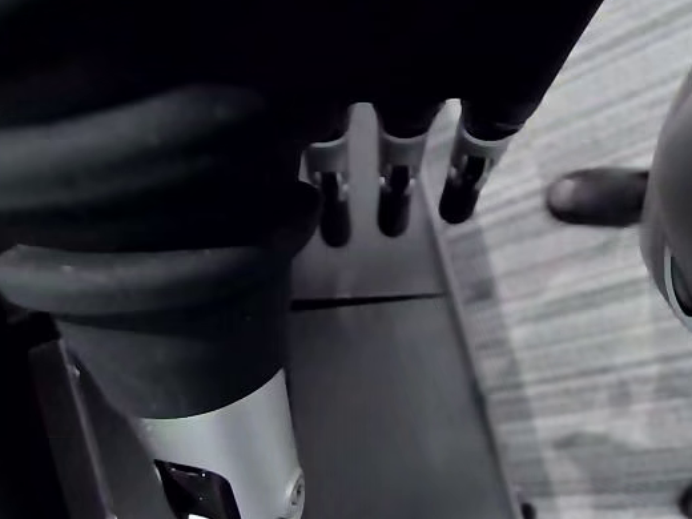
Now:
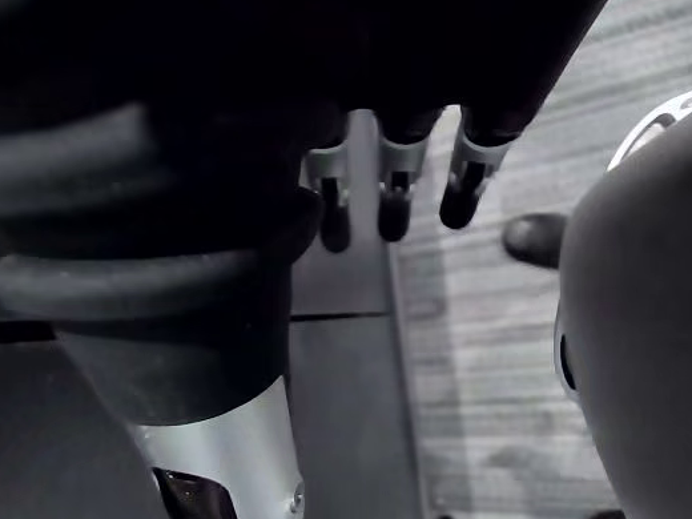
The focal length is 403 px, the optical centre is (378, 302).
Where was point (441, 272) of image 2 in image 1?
[485, 250]
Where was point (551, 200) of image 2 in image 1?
[593, 156]
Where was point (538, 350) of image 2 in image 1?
[601, 317]
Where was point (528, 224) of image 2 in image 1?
[573, 182]
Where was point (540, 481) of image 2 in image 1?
[624, 455]
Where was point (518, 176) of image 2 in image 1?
[552, 138]
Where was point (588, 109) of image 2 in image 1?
[619, 54]
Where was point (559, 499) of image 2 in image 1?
[648, 472]
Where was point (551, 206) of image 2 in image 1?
[594, 162]
